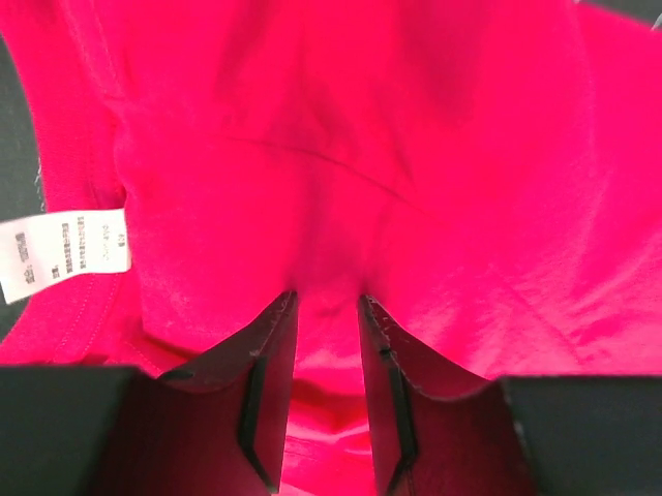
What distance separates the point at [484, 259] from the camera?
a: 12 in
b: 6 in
b
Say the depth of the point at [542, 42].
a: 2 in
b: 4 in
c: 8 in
b
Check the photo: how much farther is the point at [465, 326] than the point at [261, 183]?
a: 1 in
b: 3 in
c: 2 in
a
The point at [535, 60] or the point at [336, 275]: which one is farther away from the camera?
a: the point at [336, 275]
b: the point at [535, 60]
a
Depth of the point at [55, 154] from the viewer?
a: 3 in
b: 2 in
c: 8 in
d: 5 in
d
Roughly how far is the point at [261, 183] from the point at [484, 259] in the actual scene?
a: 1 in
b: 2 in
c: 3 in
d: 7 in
c
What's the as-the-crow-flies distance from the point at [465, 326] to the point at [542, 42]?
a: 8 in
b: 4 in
b
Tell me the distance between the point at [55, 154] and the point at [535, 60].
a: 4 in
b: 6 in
b
